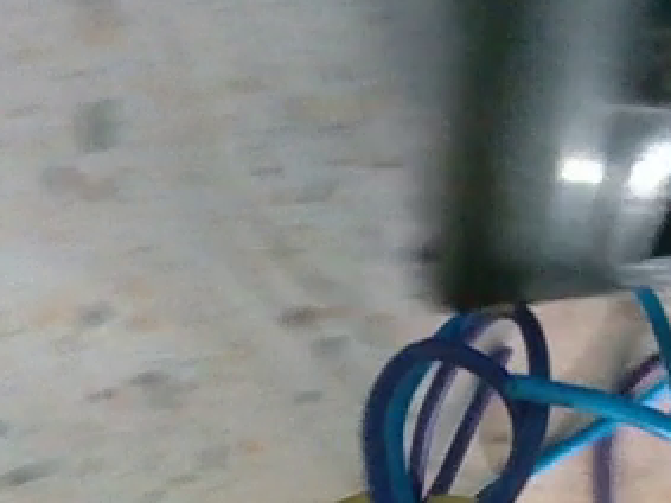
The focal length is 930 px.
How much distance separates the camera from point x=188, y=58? The camera is 9.8 cm from point x=188, y=58.
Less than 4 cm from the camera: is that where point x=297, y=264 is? No
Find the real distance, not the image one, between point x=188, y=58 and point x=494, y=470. Looks like 5.6 cm.
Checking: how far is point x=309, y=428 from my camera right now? Maybe 10.2 cm.
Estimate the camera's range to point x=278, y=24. Estimated at 9.9 cm.
